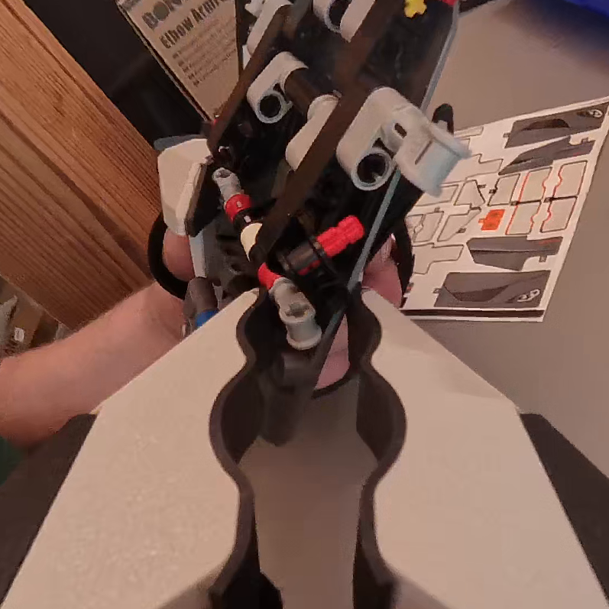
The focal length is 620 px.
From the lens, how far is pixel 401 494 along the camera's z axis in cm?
7.8

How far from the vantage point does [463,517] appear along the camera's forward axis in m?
0.075

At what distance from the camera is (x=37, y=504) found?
7.6 centimetres

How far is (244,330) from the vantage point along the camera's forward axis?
11.5cm

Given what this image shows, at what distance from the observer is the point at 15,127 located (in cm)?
58.3

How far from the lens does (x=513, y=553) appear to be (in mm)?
70

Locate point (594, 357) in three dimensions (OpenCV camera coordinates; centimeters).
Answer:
(12.2, 2.4, 25.6)

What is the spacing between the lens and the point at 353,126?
0.115 metres

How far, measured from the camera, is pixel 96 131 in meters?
0.676

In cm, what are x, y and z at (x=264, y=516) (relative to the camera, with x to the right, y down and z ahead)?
(-2.0, 10.8, 30.0)

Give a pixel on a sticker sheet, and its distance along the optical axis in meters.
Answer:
[504, 207], 0.349 meters
